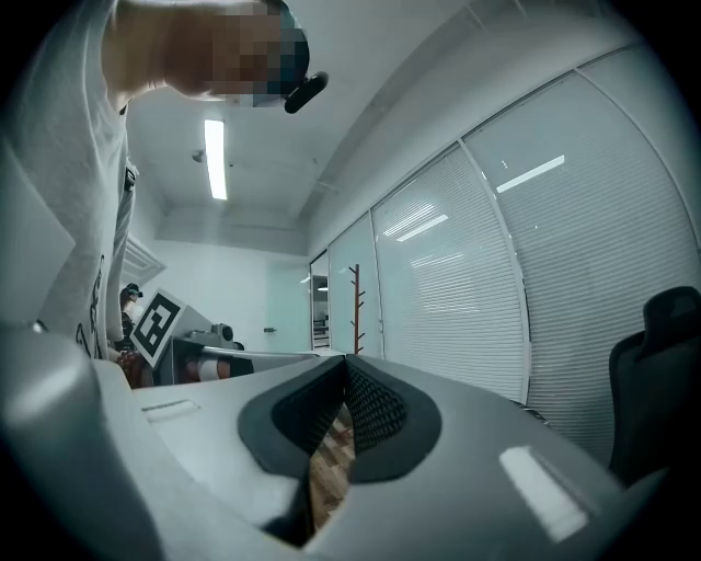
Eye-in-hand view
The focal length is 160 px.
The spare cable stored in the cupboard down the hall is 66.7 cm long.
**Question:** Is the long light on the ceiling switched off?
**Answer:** No, the ceiling light is on.

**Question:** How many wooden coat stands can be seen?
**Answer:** Just one.

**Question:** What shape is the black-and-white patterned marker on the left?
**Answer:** The marker is square.

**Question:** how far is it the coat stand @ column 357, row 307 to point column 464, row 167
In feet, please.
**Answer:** approx 5.0 ft

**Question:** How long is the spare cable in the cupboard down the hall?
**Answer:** The spare cable is 66.7 cm long.

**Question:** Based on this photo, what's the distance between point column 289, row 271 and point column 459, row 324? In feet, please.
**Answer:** About 11.3 ft, straight-line.

